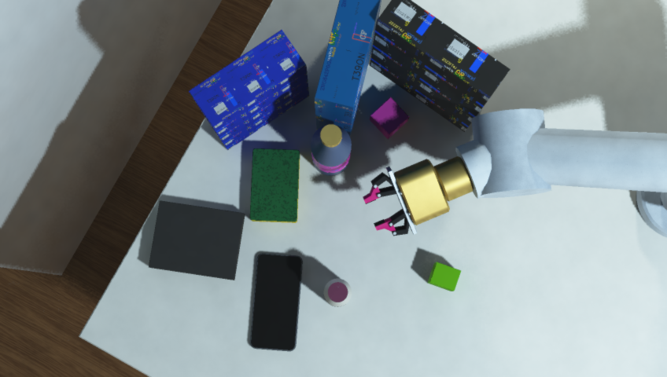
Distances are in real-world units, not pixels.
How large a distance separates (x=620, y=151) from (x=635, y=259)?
1.023 feet

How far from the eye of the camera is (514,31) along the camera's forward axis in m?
1.84

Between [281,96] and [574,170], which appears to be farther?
[281,96]

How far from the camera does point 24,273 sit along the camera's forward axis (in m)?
2.72

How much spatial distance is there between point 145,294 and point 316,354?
11.22 inches

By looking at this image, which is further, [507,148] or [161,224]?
[161,224]

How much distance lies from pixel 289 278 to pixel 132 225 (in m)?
1.03

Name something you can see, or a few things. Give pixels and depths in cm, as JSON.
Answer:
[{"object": "box", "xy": [346, 63], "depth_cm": 155.9}]

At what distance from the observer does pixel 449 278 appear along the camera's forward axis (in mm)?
1754

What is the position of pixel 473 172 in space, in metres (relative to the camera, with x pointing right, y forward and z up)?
(0.198, 1.620, 0.023)

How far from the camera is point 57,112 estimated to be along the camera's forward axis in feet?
6.72

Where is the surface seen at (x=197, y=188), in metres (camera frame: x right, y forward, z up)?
(-0.216, 1.814, 0.001)

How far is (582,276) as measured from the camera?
5.910 feet

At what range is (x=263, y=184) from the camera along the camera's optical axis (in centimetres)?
178.7

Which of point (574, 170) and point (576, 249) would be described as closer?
point (574, 170)

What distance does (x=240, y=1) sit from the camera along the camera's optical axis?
2.79 meters

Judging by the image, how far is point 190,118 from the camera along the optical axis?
2.76 metres

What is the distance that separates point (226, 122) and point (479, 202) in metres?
0.45
